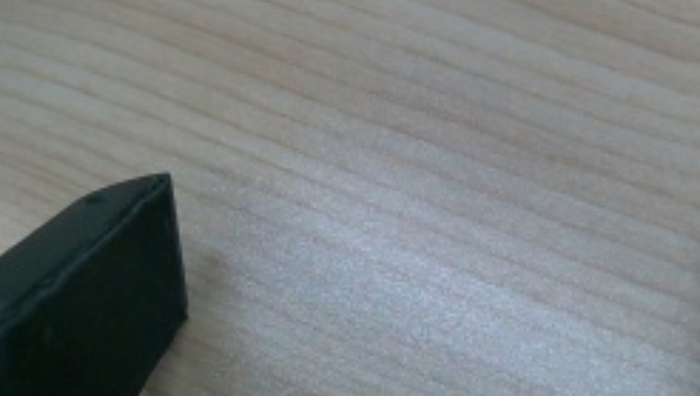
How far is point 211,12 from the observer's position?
129 mm

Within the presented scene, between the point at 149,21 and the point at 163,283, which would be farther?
the point at 149,21

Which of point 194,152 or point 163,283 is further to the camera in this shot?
point 194,152

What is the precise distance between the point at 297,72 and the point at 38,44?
0.054m

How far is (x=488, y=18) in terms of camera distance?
0.121 m

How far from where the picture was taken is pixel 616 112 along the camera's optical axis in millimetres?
110

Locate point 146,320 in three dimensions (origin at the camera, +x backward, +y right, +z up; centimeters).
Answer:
(-8.2, -2.5, -1.5)

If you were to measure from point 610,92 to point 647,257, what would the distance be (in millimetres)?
32

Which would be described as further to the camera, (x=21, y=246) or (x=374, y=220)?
(x=374, y=220)

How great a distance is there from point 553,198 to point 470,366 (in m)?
0.032

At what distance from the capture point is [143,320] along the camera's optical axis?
3.19 inches

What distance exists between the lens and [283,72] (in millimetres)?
122

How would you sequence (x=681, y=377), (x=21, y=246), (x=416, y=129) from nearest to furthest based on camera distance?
(x=21, y=246) < (x=681, y=377) < (x=416, y=129)

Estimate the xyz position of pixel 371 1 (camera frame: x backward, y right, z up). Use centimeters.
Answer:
(-12.6, 0.5, 4.1)

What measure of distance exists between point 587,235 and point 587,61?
0.116ft

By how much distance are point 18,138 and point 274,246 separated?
55 millimetres

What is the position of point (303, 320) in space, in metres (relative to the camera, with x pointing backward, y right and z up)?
(-0.104, -0.007, -0.020)

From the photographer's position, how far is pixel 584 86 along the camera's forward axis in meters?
0.113

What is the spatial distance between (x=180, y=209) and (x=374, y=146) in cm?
3.6

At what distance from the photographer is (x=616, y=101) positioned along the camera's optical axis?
0.111 meters

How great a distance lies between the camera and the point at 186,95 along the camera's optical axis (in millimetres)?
123

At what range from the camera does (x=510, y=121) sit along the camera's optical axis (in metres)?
0.112

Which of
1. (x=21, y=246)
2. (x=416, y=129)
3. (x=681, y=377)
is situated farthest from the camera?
(x=416, y=129)
